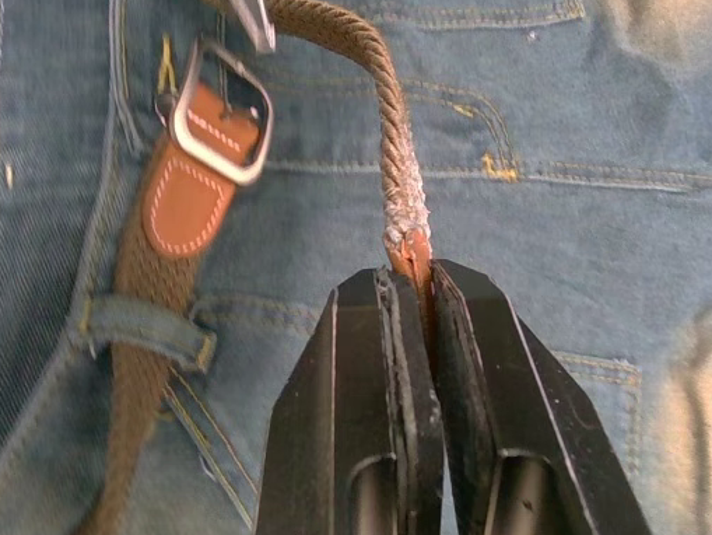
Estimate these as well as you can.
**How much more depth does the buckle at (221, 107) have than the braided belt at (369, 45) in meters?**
The gap is 0.072m.

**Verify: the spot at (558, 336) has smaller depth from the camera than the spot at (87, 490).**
No

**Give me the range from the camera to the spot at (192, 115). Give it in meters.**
The depth is 0.182m.

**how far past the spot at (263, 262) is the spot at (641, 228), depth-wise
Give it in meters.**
0.062m behind.

